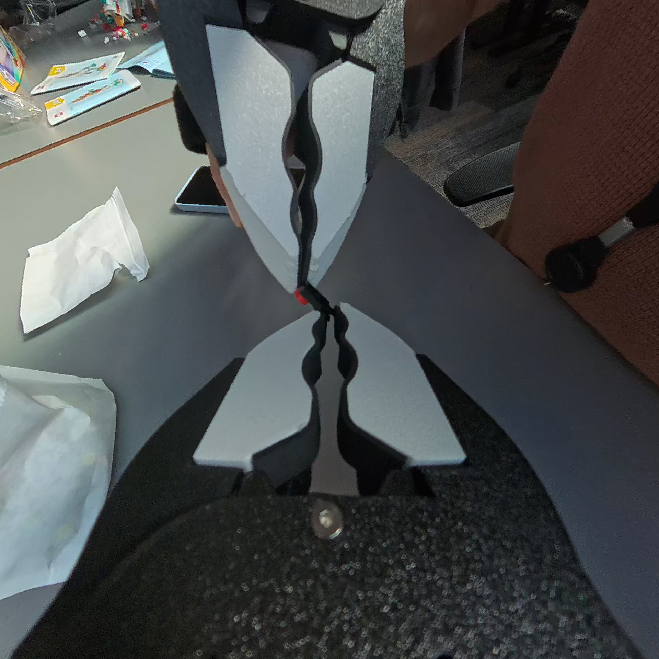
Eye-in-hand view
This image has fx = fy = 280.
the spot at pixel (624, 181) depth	15 cm
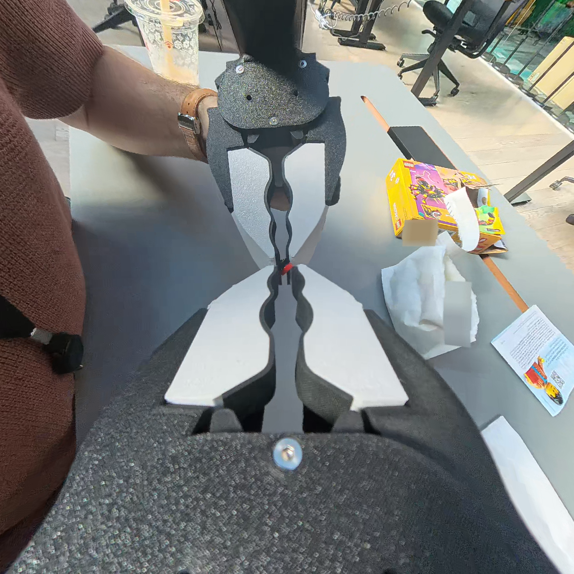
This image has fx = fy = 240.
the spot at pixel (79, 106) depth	26 cm
